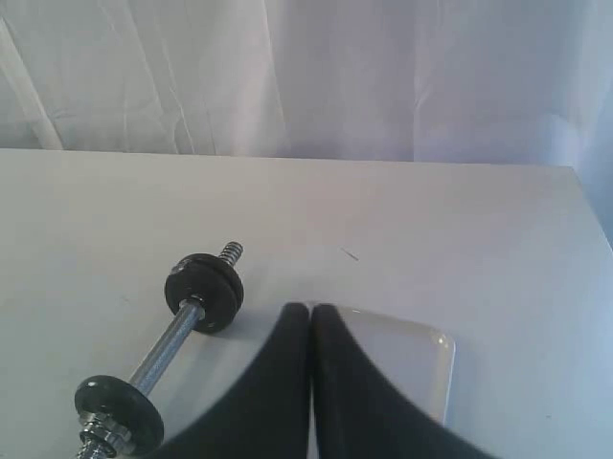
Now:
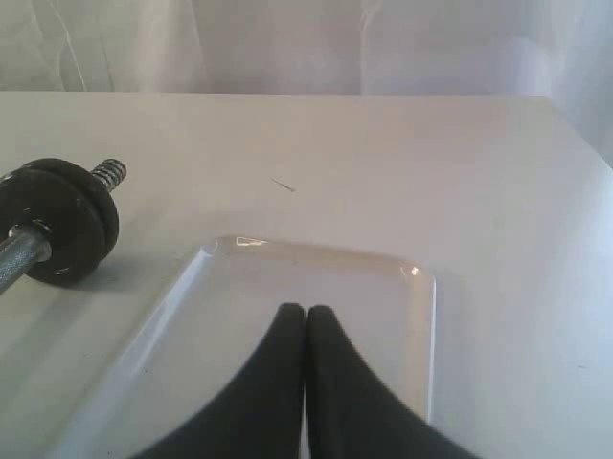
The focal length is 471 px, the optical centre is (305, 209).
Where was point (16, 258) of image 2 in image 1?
[187, 321]
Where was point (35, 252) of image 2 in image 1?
[197, 316]
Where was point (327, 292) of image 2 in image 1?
[381, 348]
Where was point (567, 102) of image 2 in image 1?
[594, 170]
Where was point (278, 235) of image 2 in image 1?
[347, 299]
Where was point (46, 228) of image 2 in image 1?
[201, 299]
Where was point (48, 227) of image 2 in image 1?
[202, 298]
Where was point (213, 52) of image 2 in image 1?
[293, 125]
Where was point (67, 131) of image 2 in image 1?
[187, 195]
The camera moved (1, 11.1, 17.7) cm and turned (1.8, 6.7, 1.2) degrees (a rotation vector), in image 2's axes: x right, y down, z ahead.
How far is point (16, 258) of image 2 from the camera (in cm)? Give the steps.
Same point in image 1: (187, 321)
Lens distortion: small
Corrected for the turn = (187, 321) rotated by (-1.8, -6.7, -1.2) degrees = (128, 344)
Disparity in x = 128 - 16 = 112 px
Pixels from centre = 128 - 305 = -177 px
Depth = (focal length · move right - pixels from centre · move ahead) / disparity = (471 · 1 - (-177) · 17.7) / 112 = (471 - (-3132.9)) / 112 = 3603.9 / 112 = 32.2 cm
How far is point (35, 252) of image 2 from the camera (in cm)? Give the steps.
Same point in image 1: (197, 316)
Lens distortion: small
Corrected for the turn = (197, 316) rotated by (-1.8, -6.7, -1.2) degrees = (139, 339)
Disparity in x = 139 - 35 = 104 px
Pixels from centre = 139 - 305 = -166 px
Depth = (focal length · move right - pixels from centre · move ahead) / disparity = (471 · 1 - (-166) · 17.7) / 104 = (471 - (-2938.2)) / 104 = 3409.2 / 104 = 32.8 cm
